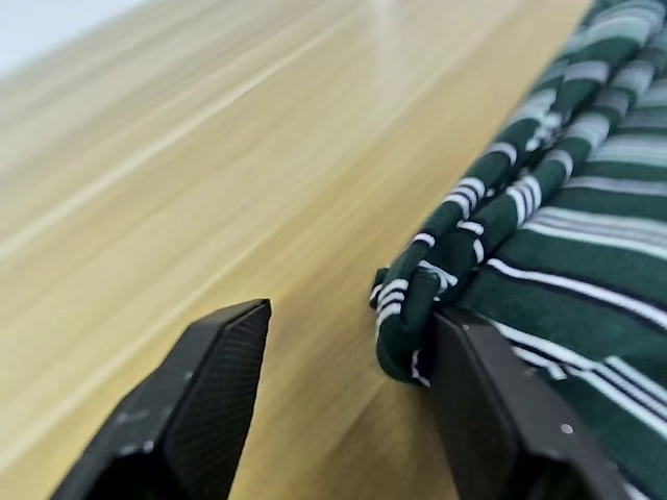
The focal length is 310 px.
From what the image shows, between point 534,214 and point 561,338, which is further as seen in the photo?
point 534,214

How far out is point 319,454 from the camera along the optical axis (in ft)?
0.308

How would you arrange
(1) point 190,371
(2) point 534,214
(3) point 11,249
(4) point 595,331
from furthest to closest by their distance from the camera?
(3) point 11,249, (2) point 534,214, (4) point 595,331, (1) point 190,371

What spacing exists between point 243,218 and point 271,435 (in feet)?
0.315

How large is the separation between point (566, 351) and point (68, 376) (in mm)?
165

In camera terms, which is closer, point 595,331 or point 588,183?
point 595,331

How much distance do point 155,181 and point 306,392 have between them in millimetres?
148

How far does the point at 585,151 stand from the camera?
4.70 inches

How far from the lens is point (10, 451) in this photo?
104 millimetres

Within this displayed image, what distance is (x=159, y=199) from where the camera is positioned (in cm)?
16.7

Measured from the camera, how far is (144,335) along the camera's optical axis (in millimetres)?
123

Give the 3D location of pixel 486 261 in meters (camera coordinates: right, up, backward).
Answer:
(0.048, 0.003, -0.102)

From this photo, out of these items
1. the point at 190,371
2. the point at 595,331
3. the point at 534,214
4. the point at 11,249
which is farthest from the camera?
the point at 11,249

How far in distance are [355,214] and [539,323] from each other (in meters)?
0.082

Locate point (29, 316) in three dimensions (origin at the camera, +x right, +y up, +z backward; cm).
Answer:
(-13.4, -1.9, -13.6)

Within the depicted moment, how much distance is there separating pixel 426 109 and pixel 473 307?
0.123 m

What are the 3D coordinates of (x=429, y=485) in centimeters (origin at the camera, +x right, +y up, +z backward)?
(2.5, -5.8, -8.6)

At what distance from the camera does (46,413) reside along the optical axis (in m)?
0.110

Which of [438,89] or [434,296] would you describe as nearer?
[434,296]

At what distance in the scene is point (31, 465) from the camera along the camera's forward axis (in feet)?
0.332

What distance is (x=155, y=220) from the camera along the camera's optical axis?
0.159m

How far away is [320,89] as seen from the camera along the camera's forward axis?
0.201m

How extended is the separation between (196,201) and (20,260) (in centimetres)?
9.2
